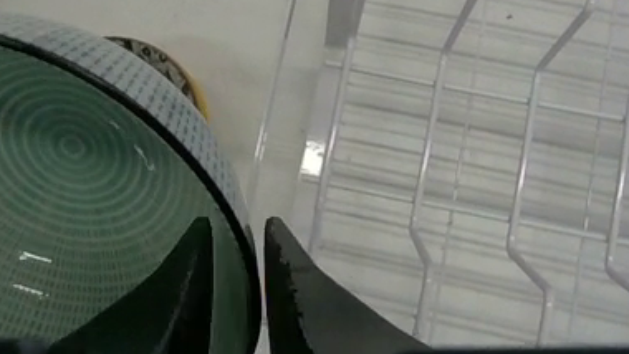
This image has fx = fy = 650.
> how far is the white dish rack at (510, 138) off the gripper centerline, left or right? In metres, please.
0.194 metres right
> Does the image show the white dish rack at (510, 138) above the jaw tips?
yes
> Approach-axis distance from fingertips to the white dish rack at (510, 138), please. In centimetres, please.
22.4 centimetres
